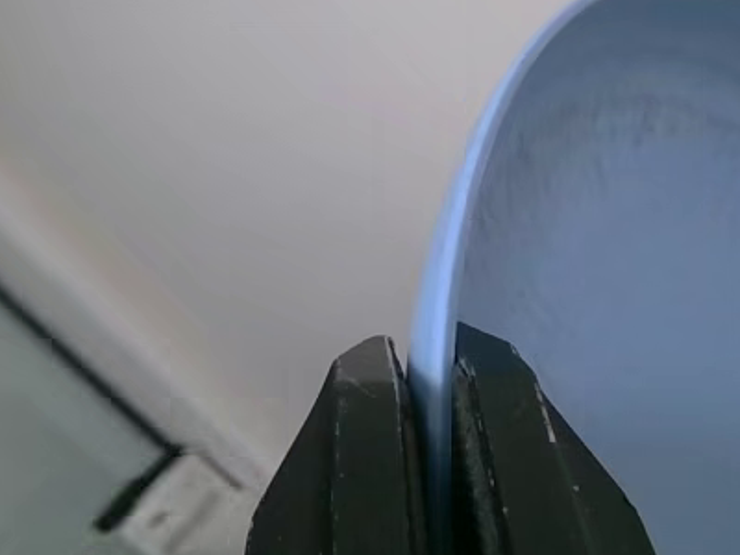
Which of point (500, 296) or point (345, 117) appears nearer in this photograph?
point (500, 296)

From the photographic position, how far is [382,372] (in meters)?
0.078

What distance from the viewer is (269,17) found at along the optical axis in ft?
2.624

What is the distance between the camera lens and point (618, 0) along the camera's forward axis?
129mm

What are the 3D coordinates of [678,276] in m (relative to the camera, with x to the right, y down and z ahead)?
(0.065, 0.000, 0.157)

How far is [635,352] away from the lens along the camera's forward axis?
0.145 m

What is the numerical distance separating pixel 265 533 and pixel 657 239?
11.9cm

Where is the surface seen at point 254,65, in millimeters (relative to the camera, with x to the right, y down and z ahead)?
(-132, -241, 838)

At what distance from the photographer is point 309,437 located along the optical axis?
0.071 meters

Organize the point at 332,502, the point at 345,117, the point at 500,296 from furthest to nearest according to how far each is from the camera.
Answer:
1. the point at 345,117
2. the point at 500,296
3. the point at 332,502

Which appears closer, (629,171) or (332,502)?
(332,502)

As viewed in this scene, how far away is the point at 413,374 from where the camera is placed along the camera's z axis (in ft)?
0.262

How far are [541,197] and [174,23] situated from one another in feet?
2.683

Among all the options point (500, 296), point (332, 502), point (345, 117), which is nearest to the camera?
point (332, 502)

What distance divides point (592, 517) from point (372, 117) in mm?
768

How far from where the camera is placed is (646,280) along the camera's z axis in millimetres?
150

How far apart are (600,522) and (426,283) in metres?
0.032

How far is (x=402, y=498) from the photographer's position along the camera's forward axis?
0.064m

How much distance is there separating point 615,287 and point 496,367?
0.074 metres

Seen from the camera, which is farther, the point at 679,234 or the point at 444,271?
the point at 679,234

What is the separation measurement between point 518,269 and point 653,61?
0.177 feet

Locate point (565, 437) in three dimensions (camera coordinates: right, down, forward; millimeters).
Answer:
(19, 16, 71)

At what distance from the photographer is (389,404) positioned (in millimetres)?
73
